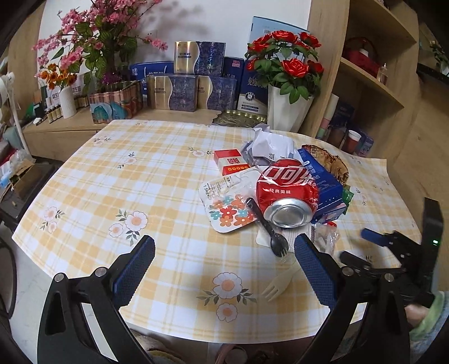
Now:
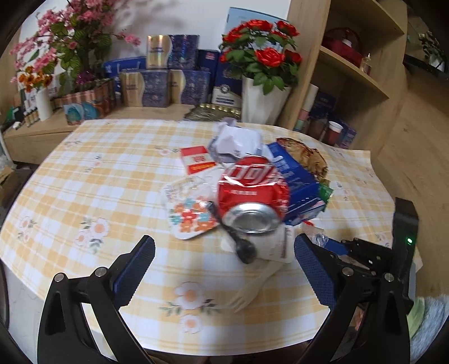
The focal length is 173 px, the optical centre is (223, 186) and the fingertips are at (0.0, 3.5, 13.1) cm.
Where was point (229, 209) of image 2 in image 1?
[269, 204]
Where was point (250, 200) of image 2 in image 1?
[286, 198]
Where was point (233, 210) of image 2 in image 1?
[273, 205]
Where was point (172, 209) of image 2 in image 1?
[211, 205]
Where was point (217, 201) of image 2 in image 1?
[256, 198]
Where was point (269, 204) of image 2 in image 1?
[304, 201]
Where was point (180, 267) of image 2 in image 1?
[219, 259]
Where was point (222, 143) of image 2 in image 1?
[257, 147]
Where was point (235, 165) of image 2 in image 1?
[272, 166]
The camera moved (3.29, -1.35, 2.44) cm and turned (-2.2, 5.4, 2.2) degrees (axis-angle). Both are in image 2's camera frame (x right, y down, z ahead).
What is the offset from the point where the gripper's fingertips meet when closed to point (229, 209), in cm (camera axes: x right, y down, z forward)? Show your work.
In image 1: (269, 204)
Lens distortion: too large to triangulate
Depth ≈ 19.9 cm
Right of the camera = (x - centre x) × depth / focal length = (229 - 223) × 19.9 / 173 = 0.7 cm
Down from the camera = (y - centre y) × depth / focal length = (209 - 186) × 19.9 / 173 = 2.6 cm
From the fingertips = (right, down, depth) - fingertips = (0.7, 2.6, 19.9) - (0.0, 3.5, 13.1) = (0.7, -0.9, 6.8) cm
Is that point where the fingertips would close? no
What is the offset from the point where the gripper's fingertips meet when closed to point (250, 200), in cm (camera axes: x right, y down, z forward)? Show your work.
In image 1: (286, 198)
Lens distortion: too large to triangulate
Depth ≈ 21.5 cm
Right of the camera = (x - centre x) × depth / focal length = (250 - 223) × 21.5 / 173 = 3.4 cm
Down from the camera = (y - centre y) × depth / focal length = (200 - 186) × 21.5 / 173 = 1.7 cm
From the fingertips = (right, down, depth) - fingertips = (3.4, 1.7, 21.5) - (0.0, 3.5, 13.1) = (3.4, -1.8, 8.4) cm
Is that point where the fingertips would close? no
